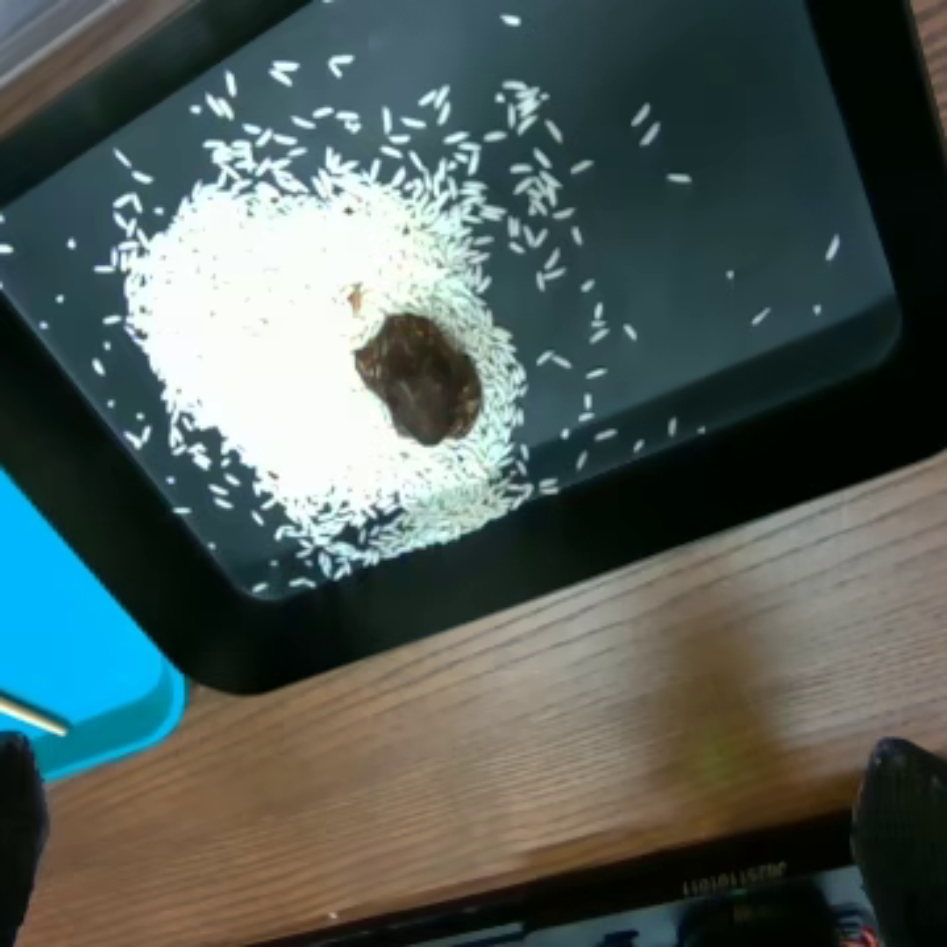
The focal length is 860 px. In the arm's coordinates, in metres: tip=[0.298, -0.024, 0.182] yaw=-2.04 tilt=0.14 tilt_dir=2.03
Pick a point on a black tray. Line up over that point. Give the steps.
Black tray: at (835, 398)
Where the gripper would land: (501, 269)
Offset right in the picture ~ 0.103 m
Offset up in the picture ~ -0.035 m
Picture right, in the arm's axes = (cos(yaw), sin(yaw)) = (cos(-2.04), sin(-2.04)) = (-0.452, -0.892)
Picture up, in the arm's axes = (-sin(yaw), cos(yaw)) = (0.892, -0.452)
Move = offset right * picture right + offset up * picture up = 0.103 * (-0.452, -0.892) + (-0.035) * (0.892, -0.452) = (-0.078, -0.076) m
Target = tip + move = (0.298, -0.024) + (-0.078, -0.076) = (0.220, -0.100) m
Length of the move = sqrt((-0.078)**2 + (-0.076)**2) = 0.109 m
Lined up before moving (within 0.02 m)? 0.109 >= 0.02, so no
